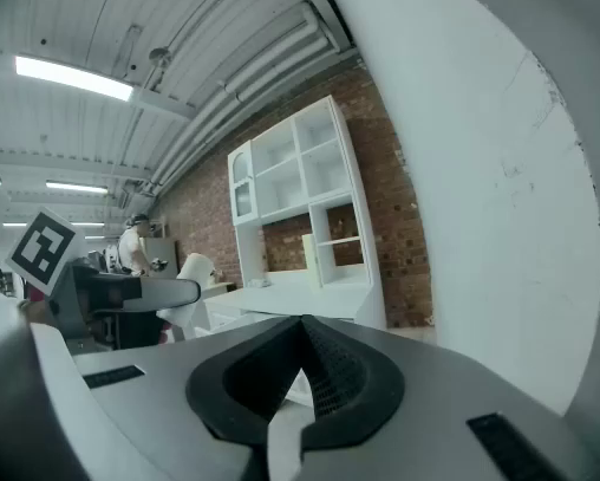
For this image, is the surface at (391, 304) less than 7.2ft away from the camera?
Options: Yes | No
Yes
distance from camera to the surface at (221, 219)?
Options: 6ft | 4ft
6ft
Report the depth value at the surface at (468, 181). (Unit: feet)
1ft
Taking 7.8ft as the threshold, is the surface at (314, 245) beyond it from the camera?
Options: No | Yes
No
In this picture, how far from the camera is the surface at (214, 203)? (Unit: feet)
7ft
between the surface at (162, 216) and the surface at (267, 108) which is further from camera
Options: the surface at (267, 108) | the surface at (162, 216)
the surface at (162, 216)
